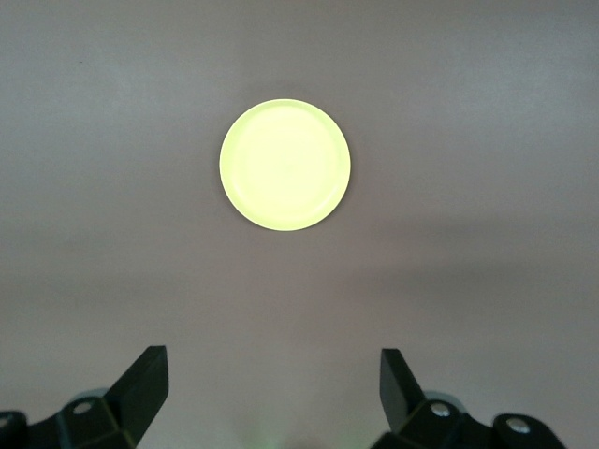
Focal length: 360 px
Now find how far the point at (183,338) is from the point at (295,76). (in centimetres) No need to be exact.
My estimate is 44 cm.
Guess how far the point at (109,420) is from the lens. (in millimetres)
The depth is 104 mm.
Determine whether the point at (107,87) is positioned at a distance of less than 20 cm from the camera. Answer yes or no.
no
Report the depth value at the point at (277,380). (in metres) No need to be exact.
0.61 m or so.
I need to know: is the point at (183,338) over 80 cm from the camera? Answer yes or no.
no
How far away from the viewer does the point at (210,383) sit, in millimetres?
608 mm.
